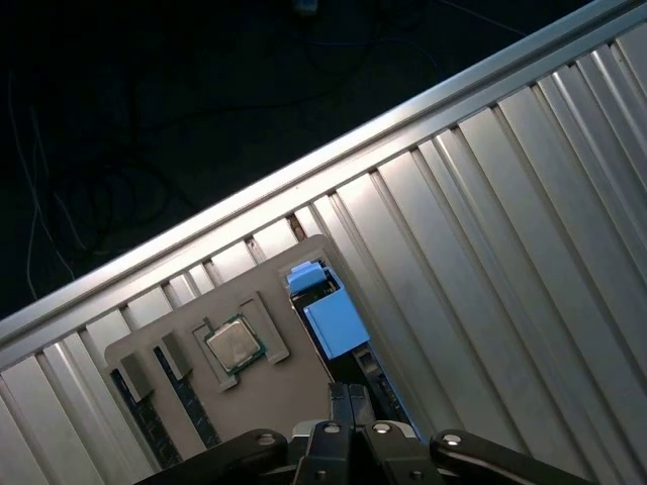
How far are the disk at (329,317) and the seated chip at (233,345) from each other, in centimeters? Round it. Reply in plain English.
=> Straight-line distance, the disk at (329,317) to the seated chip at (233,345): 16cm.
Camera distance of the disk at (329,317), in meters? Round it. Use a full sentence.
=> The camera sees the disk at (329,317) at a depth of 0.18m.
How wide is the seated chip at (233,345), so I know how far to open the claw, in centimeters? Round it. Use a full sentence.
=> The span of the seated chip at (233,345) from edge to edge is 4cm.
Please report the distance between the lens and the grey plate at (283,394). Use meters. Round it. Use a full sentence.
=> The grey plate at (283,394) lies at roughly 0.33m from the camera.
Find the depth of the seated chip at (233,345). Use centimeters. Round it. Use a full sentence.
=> The seated chip at (233,345) is at a depth of 31cm.
